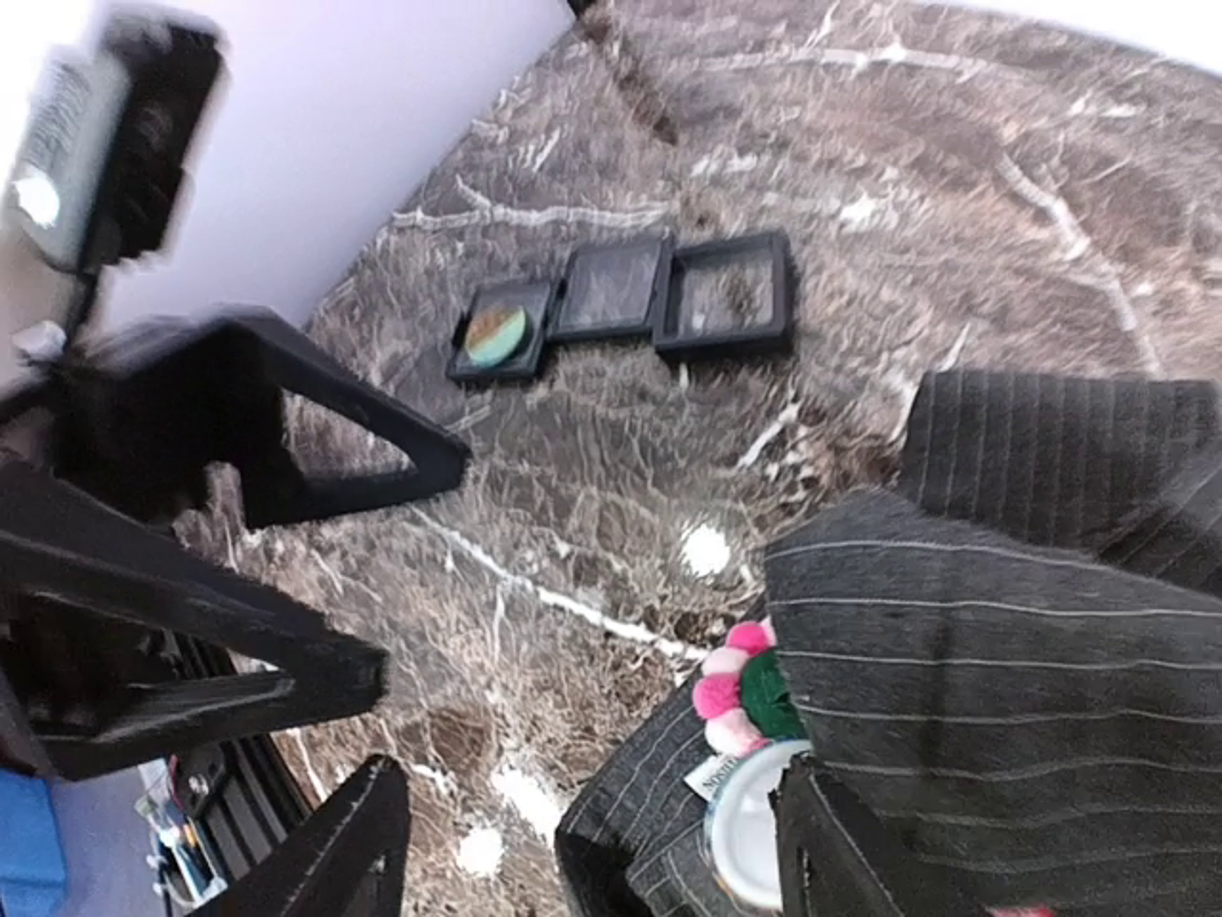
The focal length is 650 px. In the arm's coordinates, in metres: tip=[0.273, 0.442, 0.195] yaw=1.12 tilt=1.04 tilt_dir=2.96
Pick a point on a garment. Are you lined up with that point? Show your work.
Garment: pixel (999, 629)
Where the gripper would land if lowered straight down: (778, 792)
Offset right in the picture ≈ 0.070 m
Offset up in the picture ≈ 0.023 m
Picture right, in the arm's axes = (cos(yaw), sin(yaw)) = (cos(1.12), sin(1.12)) = (0.436, 0.900)
Picture up, in the arm's axes = (-sin(yaw), cos(yaw)) = (-0.900, 0.436)
Move = offset right · picture right + offset up · picture up = 0.070 · (0.436, 0.900) + 0.023 · (-0.900, 0.436) = (0.010, 0.073) m
New position = tip + move = (0.273, 0.442) + (0.010, 0.073) = (0.283, 0.515) m
Length of the move = √(0.010² + 0.073²) = 0.074 m
Lined up (within 0.02 m)? 0.074 ≥ 0.02, so no
